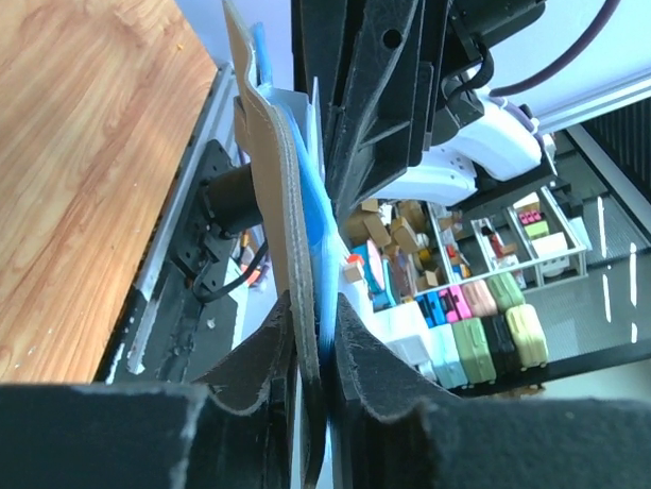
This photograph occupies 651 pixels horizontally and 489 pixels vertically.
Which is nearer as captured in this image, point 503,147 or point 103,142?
point 103,142

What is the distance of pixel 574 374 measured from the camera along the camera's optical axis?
3961mm

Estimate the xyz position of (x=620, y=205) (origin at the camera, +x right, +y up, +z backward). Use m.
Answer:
(2.826, 0.371, -4.398)

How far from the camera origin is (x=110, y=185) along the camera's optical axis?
35.4 cm

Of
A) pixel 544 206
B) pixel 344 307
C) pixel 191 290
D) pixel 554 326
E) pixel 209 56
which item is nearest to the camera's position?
pixel 344 307

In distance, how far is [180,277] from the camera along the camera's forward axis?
1.313ft

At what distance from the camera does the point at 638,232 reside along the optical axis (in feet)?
14.227

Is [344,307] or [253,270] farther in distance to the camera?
[253,270]

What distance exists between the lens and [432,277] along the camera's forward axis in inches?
178.95

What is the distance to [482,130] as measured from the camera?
420 millimetres

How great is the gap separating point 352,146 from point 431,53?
0.080 meters

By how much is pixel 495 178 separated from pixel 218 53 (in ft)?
1.403

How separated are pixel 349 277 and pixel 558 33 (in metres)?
0.526

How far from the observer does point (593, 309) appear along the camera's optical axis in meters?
4.224

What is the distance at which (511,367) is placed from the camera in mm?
3991

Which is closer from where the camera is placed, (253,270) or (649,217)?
(253,270)

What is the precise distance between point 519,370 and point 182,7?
414.3 centimetres

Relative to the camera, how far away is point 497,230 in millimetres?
4637

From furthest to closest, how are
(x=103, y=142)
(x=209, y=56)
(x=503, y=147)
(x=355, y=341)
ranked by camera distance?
(x=209, y=56)
(x=503, y=147)
(x=103, y=142)
(x=355, y=341)

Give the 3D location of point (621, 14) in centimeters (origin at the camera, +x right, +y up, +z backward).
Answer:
(40.9, 31.8, -63.4)

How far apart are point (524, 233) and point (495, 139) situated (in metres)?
4.360

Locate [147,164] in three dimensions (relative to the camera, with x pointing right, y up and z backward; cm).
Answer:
(-16.0, 7.2, -40.8)

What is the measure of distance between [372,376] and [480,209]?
1.713 feet
